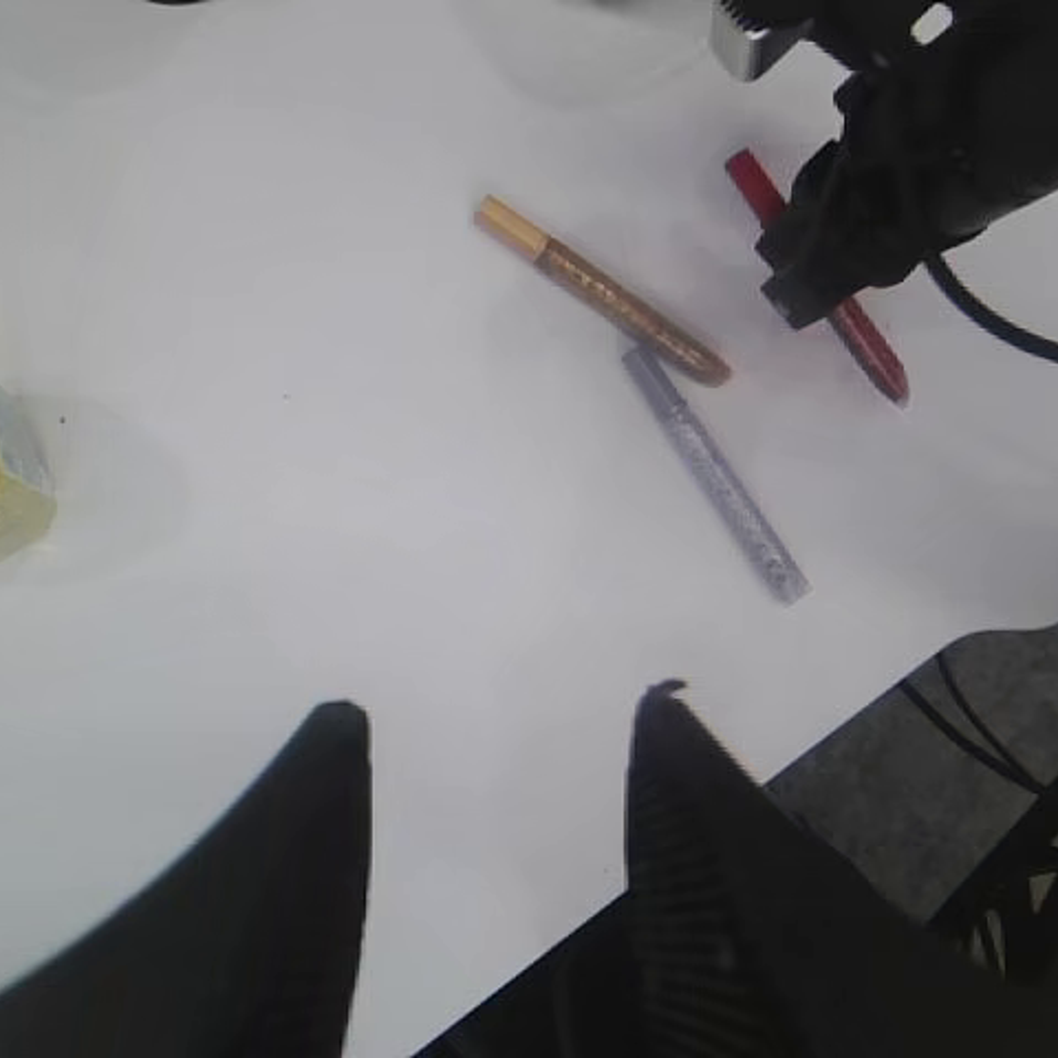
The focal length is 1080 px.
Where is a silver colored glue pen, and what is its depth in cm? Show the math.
Pixel: (761, 545)
Edges: (633, 351), (798, 599)
Apparent size = √((798 − 633)² + (599 − 351)²) = 298 px
Actual size ≈ 12.8 cm
Distance = focal length × actual size ÷ apparent size = 1080 × 12.8 ÷ 298 = 46.4 cm
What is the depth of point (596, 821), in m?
0.445
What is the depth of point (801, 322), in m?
0.439
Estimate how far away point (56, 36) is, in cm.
42.6
